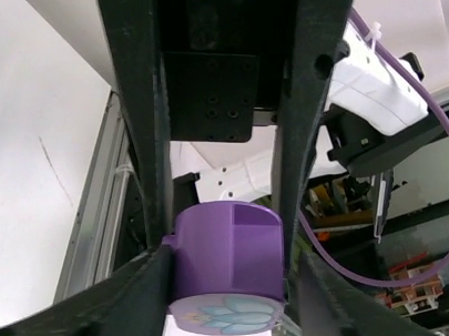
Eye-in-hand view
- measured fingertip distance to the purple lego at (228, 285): 1.8 centimeters.
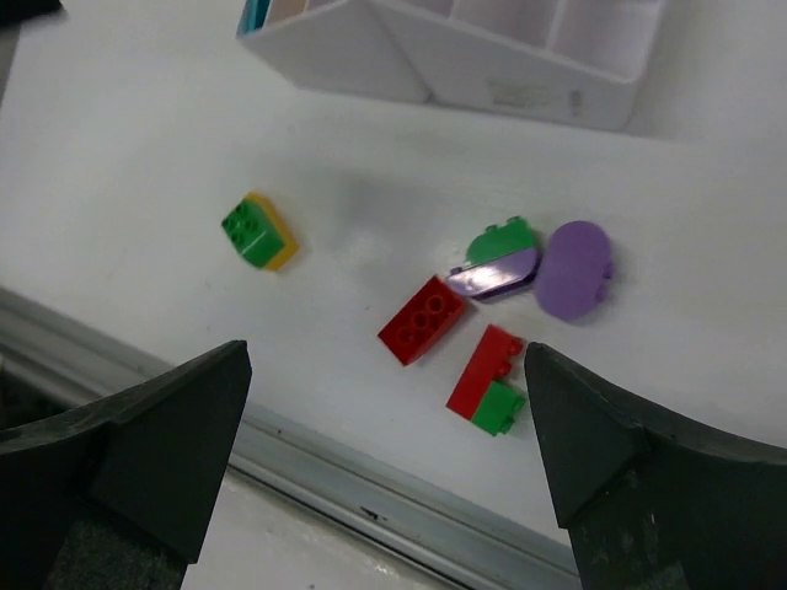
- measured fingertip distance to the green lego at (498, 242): 19.0 centimeters.
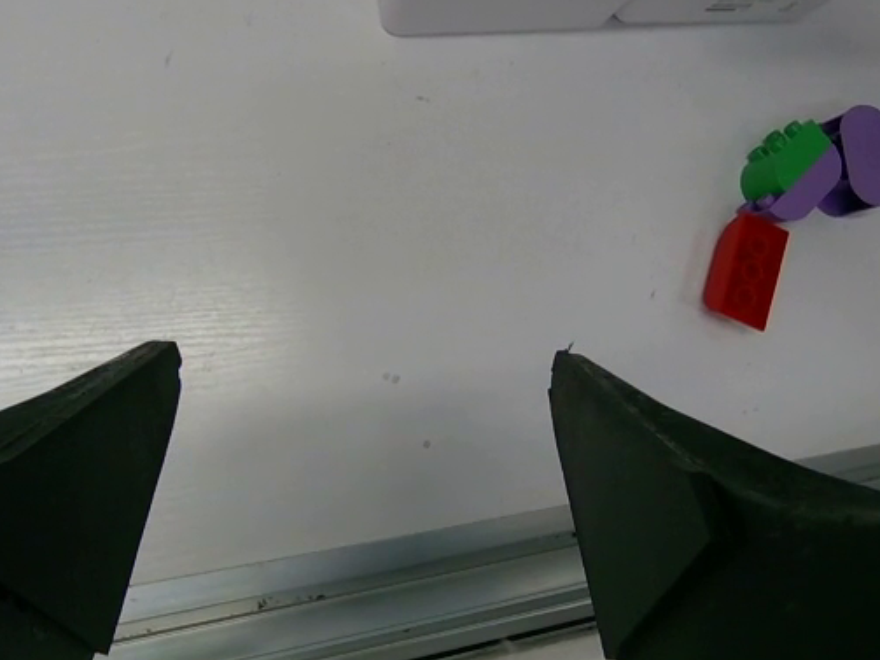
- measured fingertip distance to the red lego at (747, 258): 33.2 centimeters.
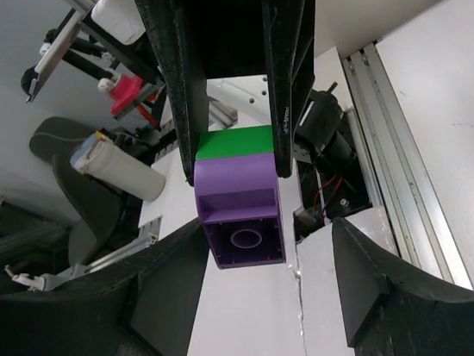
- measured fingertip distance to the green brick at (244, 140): 3.8 centimeters.
